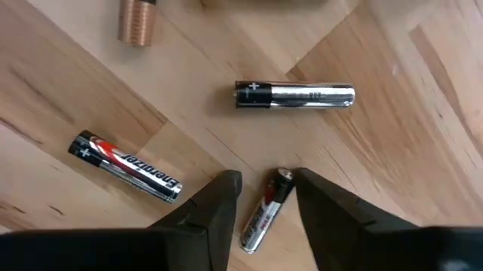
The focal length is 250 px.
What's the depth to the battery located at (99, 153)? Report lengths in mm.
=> 91 millimeters
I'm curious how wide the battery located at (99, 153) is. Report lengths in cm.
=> 1 centimeter
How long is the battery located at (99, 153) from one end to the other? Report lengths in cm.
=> 4 centimeters
